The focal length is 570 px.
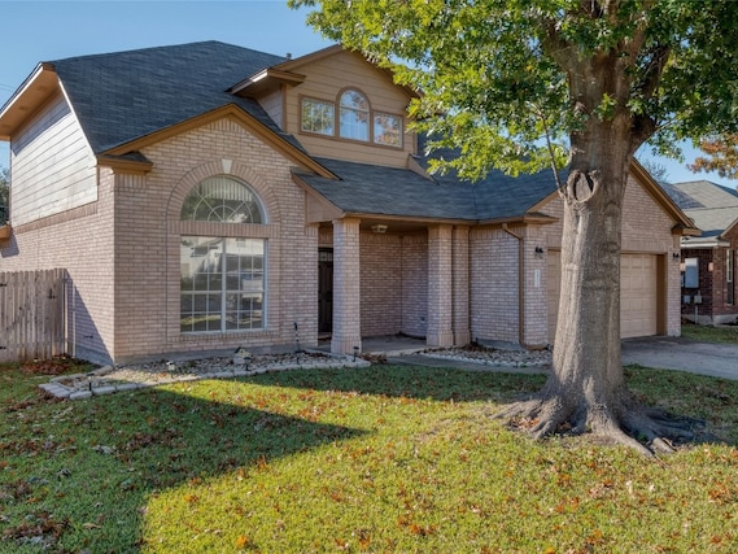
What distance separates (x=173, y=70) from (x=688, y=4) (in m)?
12.2

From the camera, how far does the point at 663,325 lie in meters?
16.8

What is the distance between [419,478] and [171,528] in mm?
2158

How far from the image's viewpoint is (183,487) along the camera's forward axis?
16.6ft

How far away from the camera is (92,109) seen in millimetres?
11804

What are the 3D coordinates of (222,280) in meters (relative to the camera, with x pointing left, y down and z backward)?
(3.02, 0.08, -11.78)

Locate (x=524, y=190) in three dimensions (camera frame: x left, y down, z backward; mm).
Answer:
(-3930, -2194, -14385)

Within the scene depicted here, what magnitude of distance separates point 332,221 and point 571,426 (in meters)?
7.14

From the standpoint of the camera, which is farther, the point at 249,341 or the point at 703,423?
the point at 249,341

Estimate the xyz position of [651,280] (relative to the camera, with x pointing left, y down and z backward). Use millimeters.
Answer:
(-8401, 115, -16927)

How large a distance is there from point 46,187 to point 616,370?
13.7 metres

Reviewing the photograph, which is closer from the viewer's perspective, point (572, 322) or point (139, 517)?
point (139, 517)

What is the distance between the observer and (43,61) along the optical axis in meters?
12.4

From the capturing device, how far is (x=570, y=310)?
697 centimetres

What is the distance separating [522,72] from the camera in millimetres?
7306

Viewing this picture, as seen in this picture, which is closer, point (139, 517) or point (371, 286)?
point (139, 517)

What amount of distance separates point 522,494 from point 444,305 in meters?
9.06

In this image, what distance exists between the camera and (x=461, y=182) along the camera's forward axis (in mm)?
16293

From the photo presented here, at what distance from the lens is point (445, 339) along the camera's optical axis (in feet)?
45.3

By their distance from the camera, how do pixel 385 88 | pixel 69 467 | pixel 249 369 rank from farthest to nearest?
pixel 385 88
pixel 249 369
pixel 69 467

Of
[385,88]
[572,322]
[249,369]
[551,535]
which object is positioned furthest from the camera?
[385,88]

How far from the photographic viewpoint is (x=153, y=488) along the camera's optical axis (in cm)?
505

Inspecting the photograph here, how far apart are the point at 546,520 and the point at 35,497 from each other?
429cm
